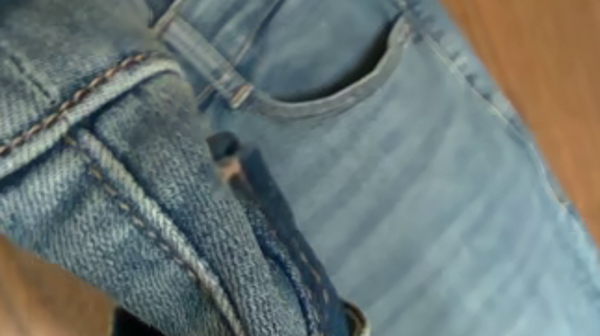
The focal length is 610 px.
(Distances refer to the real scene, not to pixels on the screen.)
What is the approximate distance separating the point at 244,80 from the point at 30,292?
0.133 m

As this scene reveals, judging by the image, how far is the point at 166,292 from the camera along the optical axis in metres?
0.089

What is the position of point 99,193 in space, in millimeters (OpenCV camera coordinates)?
(-29, 4, 85)

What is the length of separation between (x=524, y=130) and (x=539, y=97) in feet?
0.090

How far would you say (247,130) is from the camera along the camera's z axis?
0.287 metres

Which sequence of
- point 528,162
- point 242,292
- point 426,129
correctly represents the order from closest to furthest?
point 242,292 < point 426,129 < point 528,162

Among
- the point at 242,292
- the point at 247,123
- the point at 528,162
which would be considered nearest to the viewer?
the point at 242,292

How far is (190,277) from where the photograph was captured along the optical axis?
87mm

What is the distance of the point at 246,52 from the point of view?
287 mm

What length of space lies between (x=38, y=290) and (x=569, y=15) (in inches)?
13.70

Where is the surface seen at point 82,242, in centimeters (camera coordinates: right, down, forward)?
(-3.2, 1.1, 8.6)

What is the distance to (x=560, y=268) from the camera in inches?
14.60

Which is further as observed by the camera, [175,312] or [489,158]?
[489,158]

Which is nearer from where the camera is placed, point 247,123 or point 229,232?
point 229,232

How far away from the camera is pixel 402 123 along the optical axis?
325 millimetres

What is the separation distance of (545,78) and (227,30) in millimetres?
208

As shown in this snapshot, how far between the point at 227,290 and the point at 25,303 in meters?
0.192

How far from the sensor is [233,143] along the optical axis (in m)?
0.283

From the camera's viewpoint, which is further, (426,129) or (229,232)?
(426,129)

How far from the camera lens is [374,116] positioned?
1.040ft

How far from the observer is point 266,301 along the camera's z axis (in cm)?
8.8

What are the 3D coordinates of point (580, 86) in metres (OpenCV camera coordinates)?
(0.178, -0.052, 0.392)

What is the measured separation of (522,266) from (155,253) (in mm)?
313
